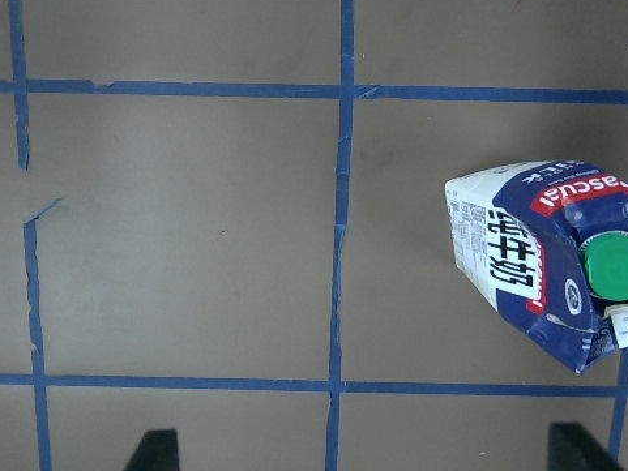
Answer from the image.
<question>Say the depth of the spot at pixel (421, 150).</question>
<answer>Roughly 46.3 cm.</answer>
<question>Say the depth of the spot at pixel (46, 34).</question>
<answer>Roughly 44.5 cm.</answer>
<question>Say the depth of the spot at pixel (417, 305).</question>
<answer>Roughly 49.1 cm.</answer>
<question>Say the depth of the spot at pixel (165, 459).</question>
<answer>Roughly 13.3 cm.</answer>
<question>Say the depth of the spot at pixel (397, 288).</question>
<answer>Roughly 48.8 cm.</answer>
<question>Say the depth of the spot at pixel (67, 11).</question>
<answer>Roughly 44.1 cm.</answer>
